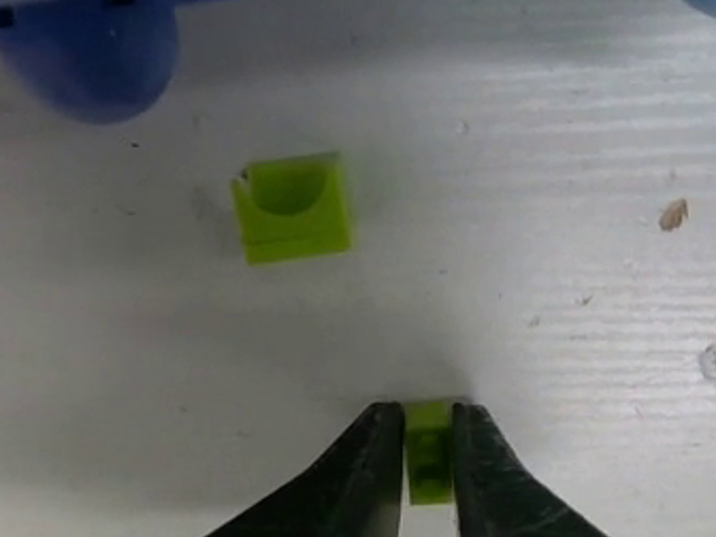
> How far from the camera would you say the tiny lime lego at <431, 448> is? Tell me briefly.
The distance from the camera to the tiny lime lego at <431, 448> is 14 centimetres.
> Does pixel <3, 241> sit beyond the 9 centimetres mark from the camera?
yes
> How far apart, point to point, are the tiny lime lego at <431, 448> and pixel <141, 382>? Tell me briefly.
From the tiny lime lego at <431, 448> to pixel <141, 382> it is 5 centimetres.
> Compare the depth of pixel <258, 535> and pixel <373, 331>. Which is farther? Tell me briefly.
In this photo, of pixel <258, 535> and pixel <373, 331>, the more distant one is pixel <373, 331>.
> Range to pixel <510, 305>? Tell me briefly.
From where the picture was taken, pixel <510, 305> is about 14 centimetres away.
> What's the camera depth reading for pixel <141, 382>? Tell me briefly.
From where the picture was taken, pixel <141, 382> is about 15 centimetres away.
